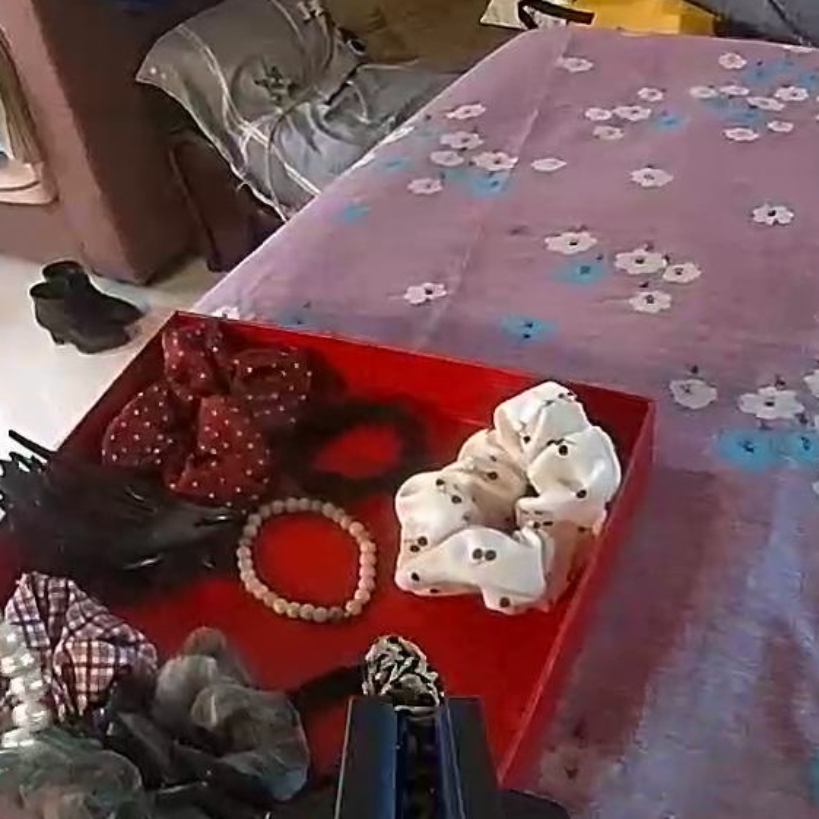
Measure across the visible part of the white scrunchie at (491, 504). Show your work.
Physical span ≈ 8.5 cm
Opposite edges: (415, 592), (609, 438)
Span in the image = sqrt((609 - 415)^2 + (592 - 438)^2) = 248 px
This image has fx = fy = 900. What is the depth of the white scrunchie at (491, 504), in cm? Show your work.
Distance = focal length * physical span / span in the image = 900 * 8.5 / 248 = 30.8 cm
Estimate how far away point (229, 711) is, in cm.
26.2
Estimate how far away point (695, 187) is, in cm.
48.7
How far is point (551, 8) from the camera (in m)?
1.42
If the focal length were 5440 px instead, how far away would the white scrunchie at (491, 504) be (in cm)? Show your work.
Distance = focal length * physical span / span in the image = 5440 * 8.5 / 248 = 186.5 cm
